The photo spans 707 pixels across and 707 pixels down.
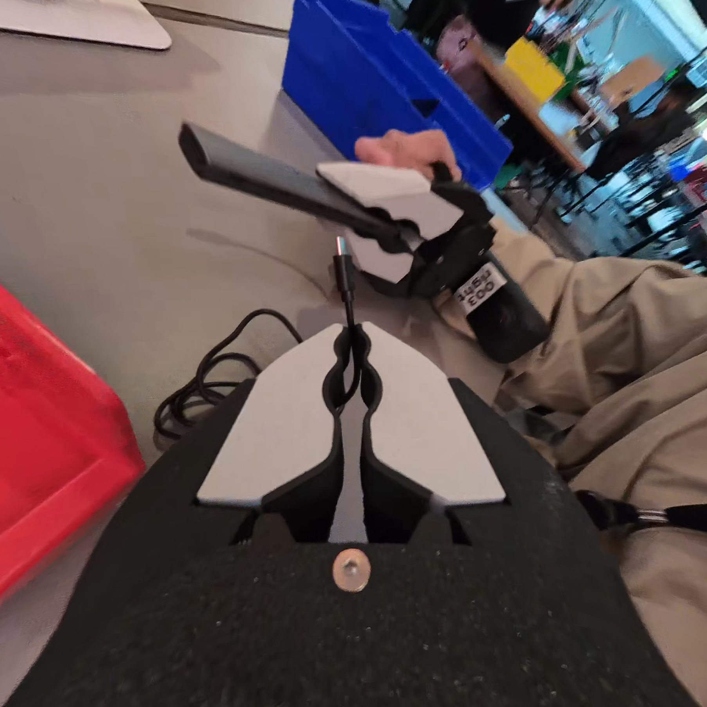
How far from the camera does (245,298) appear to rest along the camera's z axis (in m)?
0.252

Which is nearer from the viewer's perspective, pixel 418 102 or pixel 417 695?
pixel 417 695

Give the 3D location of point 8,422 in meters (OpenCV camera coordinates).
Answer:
(-0.165, 0.033, 0.153)

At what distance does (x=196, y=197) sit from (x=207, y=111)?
13.1 cm

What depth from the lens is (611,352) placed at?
38.4cm

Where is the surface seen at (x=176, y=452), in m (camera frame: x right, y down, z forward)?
(-0.040, 0.023, 0.073)

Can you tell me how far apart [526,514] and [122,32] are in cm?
50.6

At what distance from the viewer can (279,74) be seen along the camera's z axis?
1.432ft

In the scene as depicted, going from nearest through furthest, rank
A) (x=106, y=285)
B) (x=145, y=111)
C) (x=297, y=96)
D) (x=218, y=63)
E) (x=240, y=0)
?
(x=106, y=285) → (x=145, y=111) → (x=218, y=63) → (x=297, y=96) → (x=240, y=0)

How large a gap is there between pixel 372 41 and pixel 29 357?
62.9cm

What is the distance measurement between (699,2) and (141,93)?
9.846 ft

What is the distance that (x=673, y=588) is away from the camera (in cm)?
21.9

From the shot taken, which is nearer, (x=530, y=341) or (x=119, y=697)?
(x=119, y=697)

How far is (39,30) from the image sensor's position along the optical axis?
26.6 centimetres

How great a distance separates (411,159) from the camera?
0.192 meters

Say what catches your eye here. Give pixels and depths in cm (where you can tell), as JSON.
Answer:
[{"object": "silver-tipped plug", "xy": [341, 246], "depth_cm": 15.3}, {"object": "blue plastic bin", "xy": [367, 78], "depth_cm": 34.7}, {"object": "red plastic bin", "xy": [42, 423]}, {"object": "grey tabletop", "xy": [103, 220], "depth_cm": 22.4}, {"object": "thin black cable", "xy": [349, 301]}]

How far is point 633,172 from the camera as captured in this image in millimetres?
3979

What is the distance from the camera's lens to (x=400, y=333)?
0.323 metres
